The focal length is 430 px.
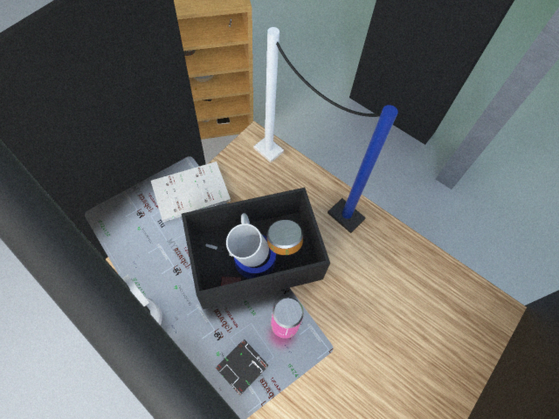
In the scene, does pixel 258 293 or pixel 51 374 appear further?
pixel 51 374

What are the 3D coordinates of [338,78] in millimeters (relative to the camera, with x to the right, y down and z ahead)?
(340, -759, 2484)

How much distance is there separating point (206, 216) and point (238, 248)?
0.109 meters

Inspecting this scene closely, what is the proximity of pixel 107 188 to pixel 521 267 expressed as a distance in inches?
71.78

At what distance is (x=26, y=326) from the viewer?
5.848 ft

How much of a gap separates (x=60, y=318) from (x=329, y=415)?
4.426 feet

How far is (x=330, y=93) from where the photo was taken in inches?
95.57

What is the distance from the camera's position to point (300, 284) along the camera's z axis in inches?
41.27

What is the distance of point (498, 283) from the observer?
6.440ft

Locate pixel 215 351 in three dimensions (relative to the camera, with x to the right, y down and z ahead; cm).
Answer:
(-14.6, 32.2, 97.6)

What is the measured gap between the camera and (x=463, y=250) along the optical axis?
2.028 m

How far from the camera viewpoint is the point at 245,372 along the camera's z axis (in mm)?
932

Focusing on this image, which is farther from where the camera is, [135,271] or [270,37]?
[135,271]

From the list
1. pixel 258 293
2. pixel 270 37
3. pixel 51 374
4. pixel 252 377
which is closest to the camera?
pixel 270 37

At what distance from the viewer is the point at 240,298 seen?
1017 millimetres

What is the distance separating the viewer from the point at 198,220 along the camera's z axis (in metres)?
1.032

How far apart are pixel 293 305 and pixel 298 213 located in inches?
11.93
